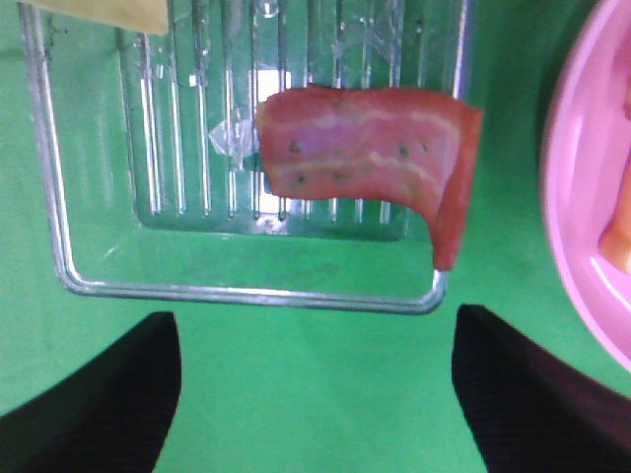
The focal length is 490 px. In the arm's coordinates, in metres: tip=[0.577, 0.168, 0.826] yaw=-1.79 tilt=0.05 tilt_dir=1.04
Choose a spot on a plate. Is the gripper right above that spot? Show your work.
Plate: pixel (588, 128)
Going straight down, the gripper lands at: (320, 215)
Error right in the image ≈ 0.099 m
Error up in the image ≈ 0.042 m
Image right, in the arm's axes = (cos(yaw), sin(yaw)) = (cos(-1.79), sin(-1.79)) = (-0.217, -0.976)
Image up, in the arm's axes = (-sin(yaw), cos(yaw)) = (0.976, -0.217)
Move = error right × image right + error up × image up = 0.099 × (-0.217, -0.976) + 0.042 × (0.976, -0.217) = (0.020, -0.106) m
Goal = tip + move = (0.577, 0.168) + (0.020, -0.106) = (0.597, 0.062) m
Distance to move = √(0.020² + (-0.106)²) = 0.108 m
Lined up (within 0.02 m)? 0.108 ≥ 0.02, so no
